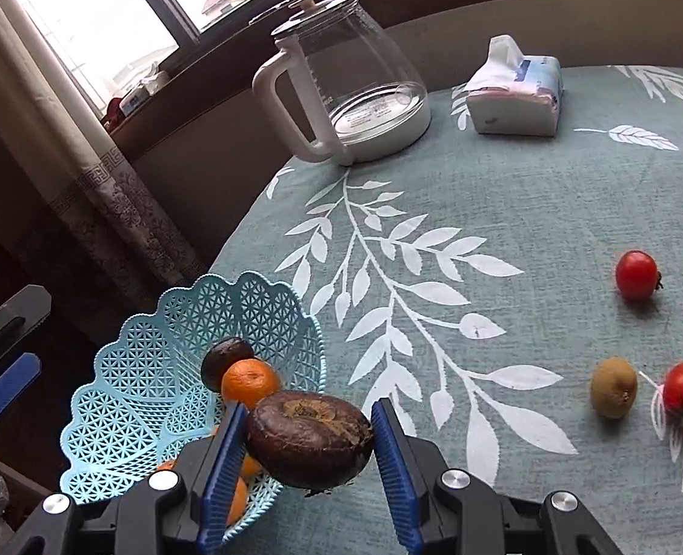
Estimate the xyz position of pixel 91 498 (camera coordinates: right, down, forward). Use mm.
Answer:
(-167, 146, 177)

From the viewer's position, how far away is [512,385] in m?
0.182

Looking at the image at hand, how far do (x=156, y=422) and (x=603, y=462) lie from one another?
1.011ft

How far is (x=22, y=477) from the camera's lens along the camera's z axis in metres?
1.037

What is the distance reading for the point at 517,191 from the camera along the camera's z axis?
0.275 meters

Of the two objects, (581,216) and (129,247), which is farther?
(129,247)

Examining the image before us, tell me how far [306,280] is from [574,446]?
9.28 inches

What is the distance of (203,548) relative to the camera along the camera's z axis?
54 mm

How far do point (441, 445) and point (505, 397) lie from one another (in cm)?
4.3

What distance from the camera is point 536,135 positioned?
12.57 inches

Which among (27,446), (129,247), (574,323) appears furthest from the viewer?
(27,446)

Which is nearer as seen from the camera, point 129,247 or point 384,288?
point 384,288

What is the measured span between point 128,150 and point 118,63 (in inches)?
10.89

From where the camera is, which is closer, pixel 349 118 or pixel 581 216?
pixel 581 216

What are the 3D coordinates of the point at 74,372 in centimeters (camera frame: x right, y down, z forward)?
(-120.3, 40.9, 133.9)

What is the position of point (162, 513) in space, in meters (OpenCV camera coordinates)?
(-0.036, 0.047, 0.058)

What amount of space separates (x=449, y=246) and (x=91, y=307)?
1.423m

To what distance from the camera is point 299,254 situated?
1.120 feet

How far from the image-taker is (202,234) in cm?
103.4

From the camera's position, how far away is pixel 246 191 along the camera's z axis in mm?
880

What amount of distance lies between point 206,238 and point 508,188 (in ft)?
3.040

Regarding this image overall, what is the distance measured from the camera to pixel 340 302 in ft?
0.920

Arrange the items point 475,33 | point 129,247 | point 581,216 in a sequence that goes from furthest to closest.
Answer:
point 129,247, point 475,33, point 581,216
